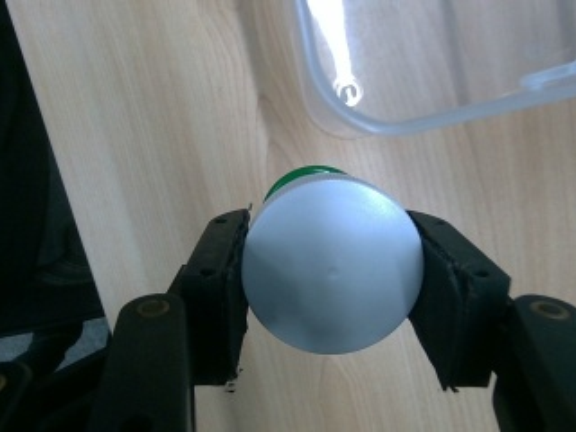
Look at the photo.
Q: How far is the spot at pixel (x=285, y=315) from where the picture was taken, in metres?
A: 0.087 metres
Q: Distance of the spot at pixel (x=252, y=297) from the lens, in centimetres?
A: 8.7 centimetres
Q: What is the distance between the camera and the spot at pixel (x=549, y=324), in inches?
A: 2.5 inches
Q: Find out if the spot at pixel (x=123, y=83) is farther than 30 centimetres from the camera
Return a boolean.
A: False
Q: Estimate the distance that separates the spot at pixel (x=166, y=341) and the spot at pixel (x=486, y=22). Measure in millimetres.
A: 266 millimetres
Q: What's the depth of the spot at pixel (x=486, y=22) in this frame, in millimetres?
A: 238 millimetres
